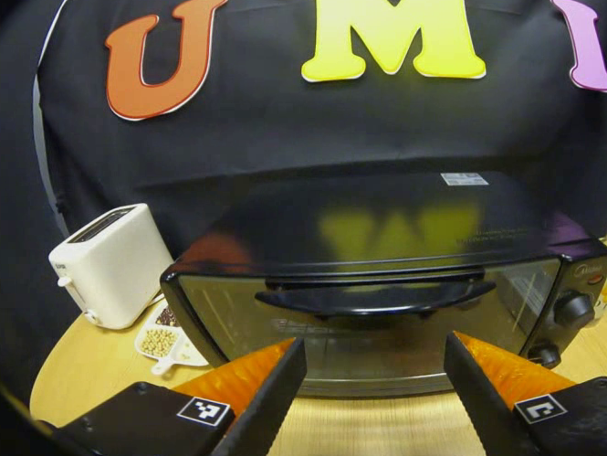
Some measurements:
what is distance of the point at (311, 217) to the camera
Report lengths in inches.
9.3in.
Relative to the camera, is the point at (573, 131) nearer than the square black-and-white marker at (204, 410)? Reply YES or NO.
NO.
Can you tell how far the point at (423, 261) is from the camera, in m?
It's 0.152m away.
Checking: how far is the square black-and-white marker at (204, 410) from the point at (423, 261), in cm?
Somewhere around 13.7cm.
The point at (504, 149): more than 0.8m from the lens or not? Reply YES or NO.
NO.
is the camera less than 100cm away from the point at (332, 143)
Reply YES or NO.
YES.
